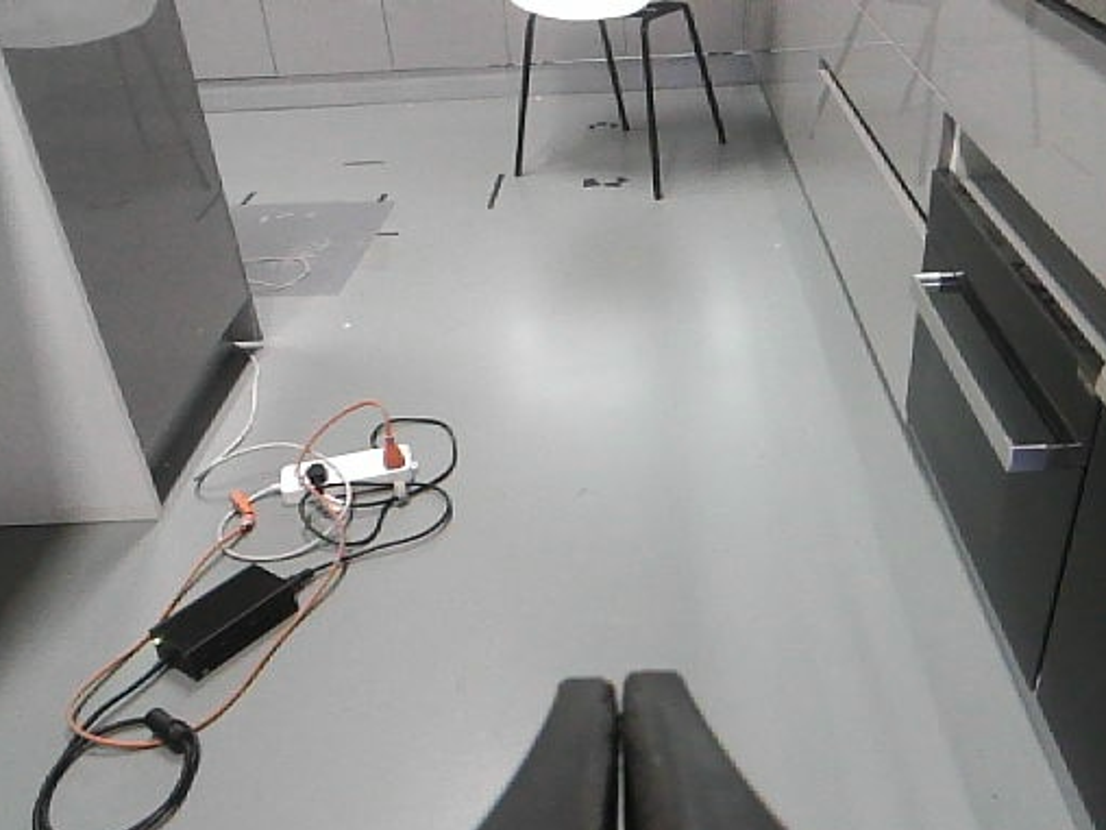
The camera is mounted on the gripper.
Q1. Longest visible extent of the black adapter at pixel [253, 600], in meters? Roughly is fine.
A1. It measures roughly 0.23 meters.

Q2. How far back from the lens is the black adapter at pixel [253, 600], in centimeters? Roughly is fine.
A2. 148 centimeters.

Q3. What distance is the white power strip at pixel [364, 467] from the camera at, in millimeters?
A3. Somewhere near 1787 millimeters.

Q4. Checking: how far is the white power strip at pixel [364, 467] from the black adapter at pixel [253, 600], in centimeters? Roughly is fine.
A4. That's roughly 37 centimeters.

